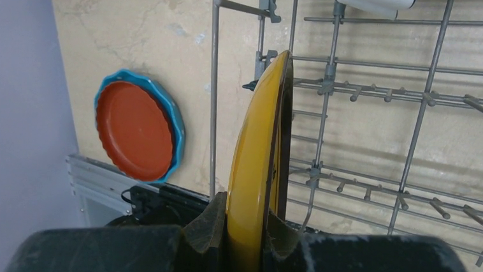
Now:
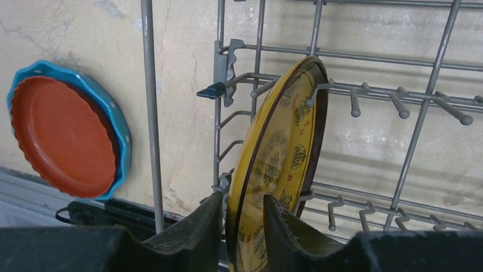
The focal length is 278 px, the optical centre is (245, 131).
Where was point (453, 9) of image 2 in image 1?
[442, 26]
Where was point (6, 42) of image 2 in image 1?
[97, 56]
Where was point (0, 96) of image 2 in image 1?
[88, 98]
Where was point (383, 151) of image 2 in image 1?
[396, 144]
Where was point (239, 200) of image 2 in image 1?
moved
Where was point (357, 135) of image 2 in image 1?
[373, 130]
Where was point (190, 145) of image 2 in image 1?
[232, 138]
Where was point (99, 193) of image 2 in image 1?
[156, 177]
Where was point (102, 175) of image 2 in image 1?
[160, 163]
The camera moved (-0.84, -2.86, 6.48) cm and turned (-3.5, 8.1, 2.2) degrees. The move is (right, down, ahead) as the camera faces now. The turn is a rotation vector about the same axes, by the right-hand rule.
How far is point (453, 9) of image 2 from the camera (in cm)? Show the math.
In image 1: (442, 26)
Lens distortion: small
Corrected for the turn = (442, 26) rotated by (3.5, -8.1, -2.2) degrees = (388, 9)
Parallax in x = 388 - 453 = -65 px
Pixels from centre = 388 - 245 = 143 px
Depth = (focal length * move right - pixels from centre * move ahead) / parallax = (278 * (-0.84) - 143 * 6.48) / (-65) = (-233.52 - 926.64) / (-65) = -1160.16 / (-65) = 17.8 cm
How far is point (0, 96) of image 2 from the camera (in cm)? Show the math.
In image 1: (88, 98)
Lens distortion: small
Corrected for the turn = (88, 98) rotated by (3.5, -8.1, -2.2) degrees = (28, 84)
Parallax in x = 28 - 0 = 28 px
Pixels from centre = 28 - 245 = -217 px
Depth = (focal length * move right - pixels from centre * move ahead) / parallax = (278 * (-0.84) - (-217) * 6.48) / 28 = (-233.52 - (-1406.16)) / 28 = 1172.64 / 28 = 41.9 cm
